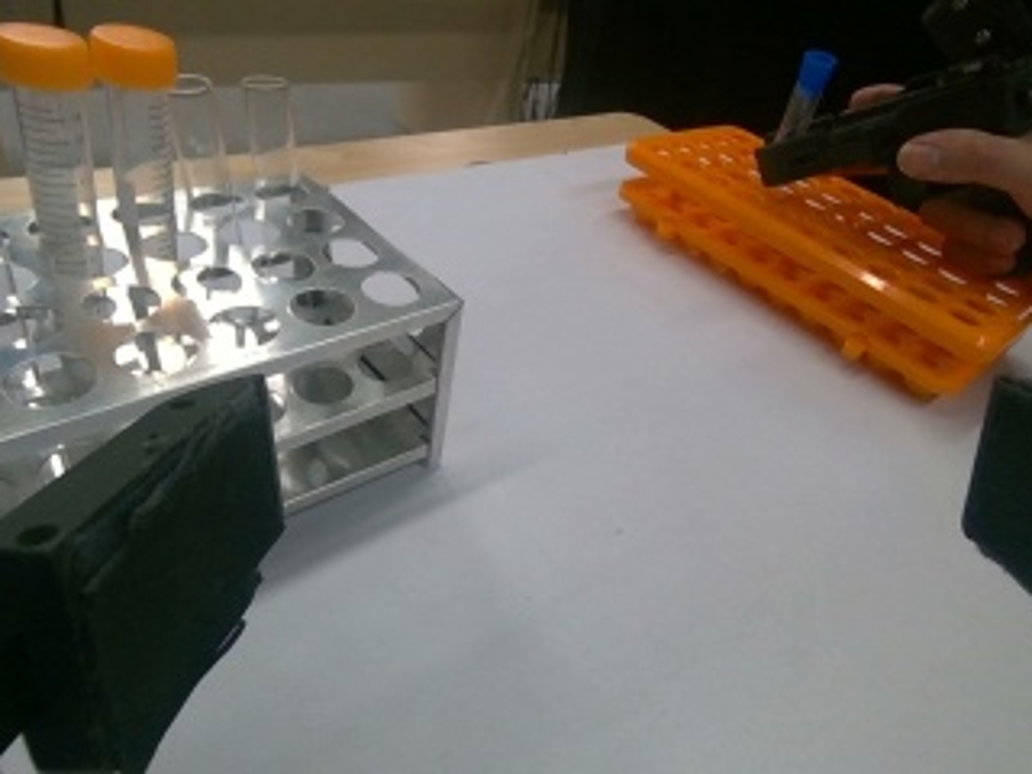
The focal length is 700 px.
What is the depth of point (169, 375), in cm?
17.2
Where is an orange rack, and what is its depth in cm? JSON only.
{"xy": [836, 253], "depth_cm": 37.6}
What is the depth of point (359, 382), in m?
0.227
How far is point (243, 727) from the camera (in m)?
0.181
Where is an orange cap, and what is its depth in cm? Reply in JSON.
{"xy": [37, 49], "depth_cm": 17.4}
